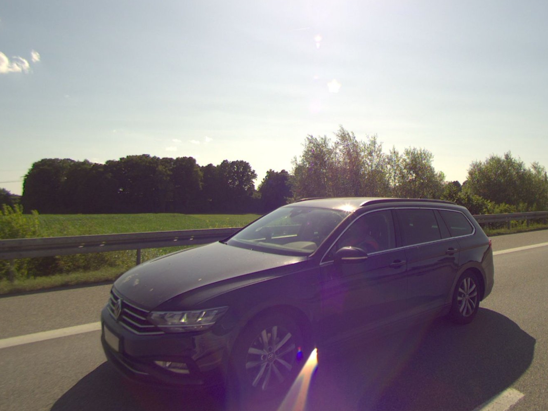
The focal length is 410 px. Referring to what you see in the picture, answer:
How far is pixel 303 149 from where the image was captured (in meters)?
20.1

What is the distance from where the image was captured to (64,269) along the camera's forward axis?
996 cm

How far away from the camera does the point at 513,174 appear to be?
94.0 feet

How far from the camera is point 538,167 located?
111ft

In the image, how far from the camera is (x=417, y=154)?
22683 mm

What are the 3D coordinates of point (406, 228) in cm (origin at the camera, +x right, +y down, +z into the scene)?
(146, 25, 438)

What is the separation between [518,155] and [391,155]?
46.0 feet

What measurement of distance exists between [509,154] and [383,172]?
1574 centimetres

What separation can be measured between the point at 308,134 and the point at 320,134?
0.84 m

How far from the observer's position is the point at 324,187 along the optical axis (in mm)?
20188

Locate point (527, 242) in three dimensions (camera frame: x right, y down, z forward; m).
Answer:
(7.85, 1.11, 12.11)

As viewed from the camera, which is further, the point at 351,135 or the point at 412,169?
the point at 412,169

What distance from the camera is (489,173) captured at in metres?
30.5

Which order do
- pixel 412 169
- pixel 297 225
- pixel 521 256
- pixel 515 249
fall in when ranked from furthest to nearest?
pixel 412 169 → pixel 515 249 → pixel 521 256 → pixel 297 225

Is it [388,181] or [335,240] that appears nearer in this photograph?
[335,240]

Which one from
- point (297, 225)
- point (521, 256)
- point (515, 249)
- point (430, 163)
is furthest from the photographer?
point (430, 163)

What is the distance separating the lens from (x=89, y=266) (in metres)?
10.1

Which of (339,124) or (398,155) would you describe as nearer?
(339,124)

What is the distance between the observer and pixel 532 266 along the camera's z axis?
801cm

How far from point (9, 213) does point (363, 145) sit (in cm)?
1467

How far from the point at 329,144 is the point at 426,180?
7.62m

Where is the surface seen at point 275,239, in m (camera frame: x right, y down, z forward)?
(0.03, 0.36, 4.56)

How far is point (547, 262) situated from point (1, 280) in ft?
38.7
